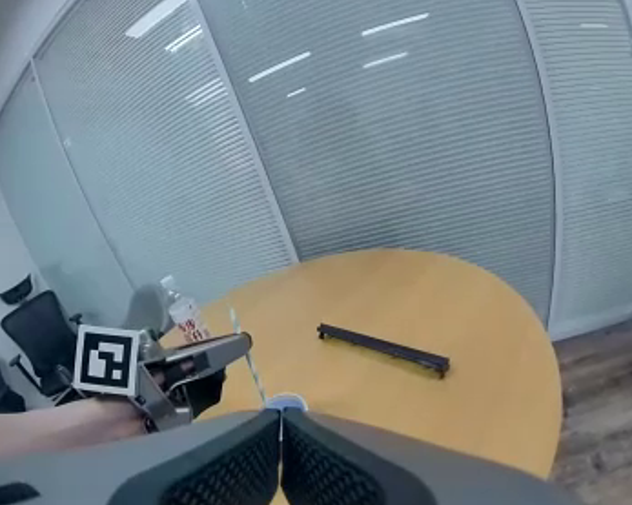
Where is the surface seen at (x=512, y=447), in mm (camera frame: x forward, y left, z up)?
(247, -239, -222)

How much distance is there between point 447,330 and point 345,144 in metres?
0.753

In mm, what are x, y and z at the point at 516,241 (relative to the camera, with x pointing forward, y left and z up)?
(987, -794, 55)

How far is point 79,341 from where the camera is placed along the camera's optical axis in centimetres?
21.1

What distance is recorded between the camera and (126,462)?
2.11 inches

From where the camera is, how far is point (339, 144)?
991 millimetres

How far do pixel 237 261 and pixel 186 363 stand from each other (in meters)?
1.038

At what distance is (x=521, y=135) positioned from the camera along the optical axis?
2.760ft

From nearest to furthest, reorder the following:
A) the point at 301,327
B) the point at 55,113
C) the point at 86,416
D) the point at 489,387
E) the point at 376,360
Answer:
the point at 86,416, the point at 489,387, the point at 376,360, the point at 301,327, the point at 55,113

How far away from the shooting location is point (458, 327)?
470 mm

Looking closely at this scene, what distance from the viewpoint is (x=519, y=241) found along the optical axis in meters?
0.983

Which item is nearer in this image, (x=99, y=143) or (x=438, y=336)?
(x=438, y=336)

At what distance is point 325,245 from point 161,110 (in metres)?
0.935

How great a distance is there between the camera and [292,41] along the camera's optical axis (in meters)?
0.868

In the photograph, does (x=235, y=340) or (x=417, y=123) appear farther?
(x=417, y=123)

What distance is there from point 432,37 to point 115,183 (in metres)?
1.543

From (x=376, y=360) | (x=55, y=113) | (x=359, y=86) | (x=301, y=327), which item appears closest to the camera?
(x=376, y=360)

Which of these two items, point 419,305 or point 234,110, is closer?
point 419,305

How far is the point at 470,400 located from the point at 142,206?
1500 millimetres

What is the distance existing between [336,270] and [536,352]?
0.593 metres

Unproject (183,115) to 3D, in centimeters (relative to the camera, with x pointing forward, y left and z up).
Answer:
(104.2, 55.0, 59.2)

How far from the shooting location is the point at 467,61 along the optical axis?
0.789 meters

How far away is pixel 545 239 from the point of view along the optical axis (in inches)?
37.56
